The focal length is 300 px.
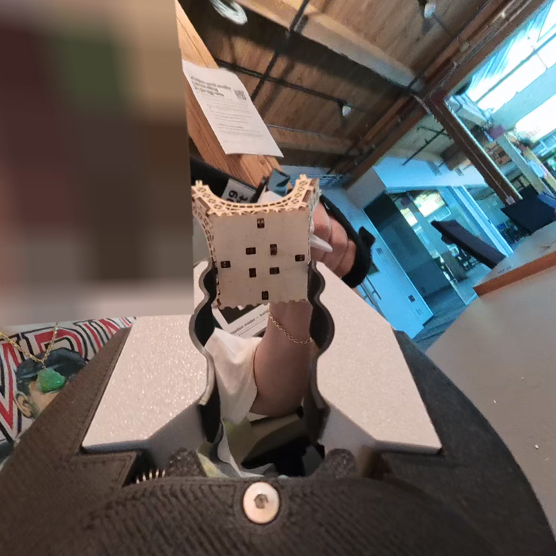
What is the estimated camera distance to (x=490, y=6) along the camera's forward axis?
419.6 centimetres

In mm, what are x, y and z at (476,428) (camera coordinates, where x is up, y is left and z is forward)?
(-32, -42, 66)

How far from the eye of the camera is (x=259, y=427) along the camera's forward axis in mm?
552

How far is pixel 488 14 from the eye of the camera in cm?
424.2

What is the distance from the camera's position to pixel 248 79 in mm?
3276

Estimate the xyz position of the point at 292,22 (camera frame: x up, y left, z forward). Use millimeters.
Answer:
(2097, -98, 2631)

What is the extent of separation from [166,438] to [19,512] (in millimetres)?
25

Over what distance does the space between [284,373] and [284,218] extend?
306 millimetres

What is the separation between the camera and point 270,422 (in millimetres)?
533

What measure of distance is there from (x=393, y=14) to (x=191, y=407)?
472.3 cm

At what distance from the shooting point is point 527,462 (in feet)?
0.535

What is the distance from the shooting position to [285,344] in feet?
1.230

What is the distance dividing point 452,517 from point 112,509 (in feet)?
0.184

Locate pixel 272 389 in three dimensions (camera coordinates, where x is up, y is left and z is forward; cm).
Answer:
(-16.0, 1.1, 42.3)

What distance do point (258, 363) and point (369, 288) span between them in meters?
4.679

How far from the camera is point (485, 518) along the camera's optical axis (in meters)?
0.052

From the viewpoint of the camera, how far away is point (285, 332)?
1.192ft
